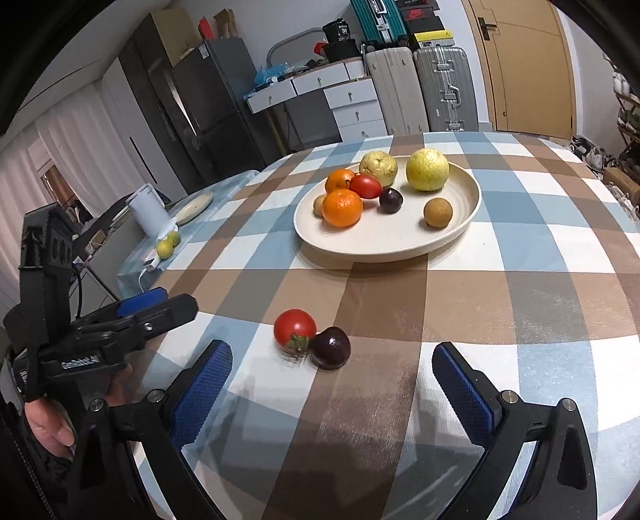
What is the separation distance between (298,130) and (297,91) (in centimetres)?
67.5

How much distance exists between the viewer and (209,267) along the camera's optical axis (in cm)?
30.1

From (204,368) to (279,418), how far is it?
3.11 inches

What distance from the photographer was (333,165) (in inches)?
16.41

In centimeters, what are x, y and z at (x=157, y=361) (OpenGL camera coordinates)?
(-19.1, -9.3, -20.9)

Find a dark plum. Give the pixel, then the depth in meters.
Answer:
(331, 347), 0.144 meters

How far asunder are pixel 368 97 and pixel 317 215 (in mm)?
1550

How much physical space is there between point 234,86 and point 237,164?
764 millimetres

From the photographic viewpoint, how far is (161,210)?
891mm

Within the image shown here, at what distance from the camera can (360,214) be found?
244 millimetres

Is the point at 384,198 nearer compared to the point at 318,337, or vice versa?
the point at 318,337

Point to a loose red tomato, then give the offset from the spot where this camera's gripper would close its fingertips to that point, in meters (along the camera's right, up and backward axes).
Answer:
(295, 328), offset (-0.025, 0.003, -0.026)

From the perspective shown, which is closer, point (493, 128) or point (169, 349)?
point (169, 349)

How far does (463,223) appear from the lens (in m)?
0.167

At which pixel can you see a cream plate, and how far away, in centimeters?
[459,228], 16.6 centimeters

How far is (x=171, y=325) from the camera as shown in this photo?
0.133 meters

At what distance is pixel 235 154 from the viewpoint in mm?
1910

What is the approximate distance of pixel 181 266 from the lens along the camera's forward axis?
341mm

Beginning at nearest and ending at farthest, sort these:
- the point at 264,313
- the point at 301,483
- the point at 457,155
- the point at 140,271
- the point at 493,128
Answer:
the point at 301,483 < the point at 264,313 < the point at 457,155 < the point at 140,271 < the point at 493,128

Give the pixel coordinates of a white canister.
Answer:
(149, 213)

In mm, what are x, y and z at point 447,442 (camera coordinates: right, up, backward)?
(62, -89, -99)
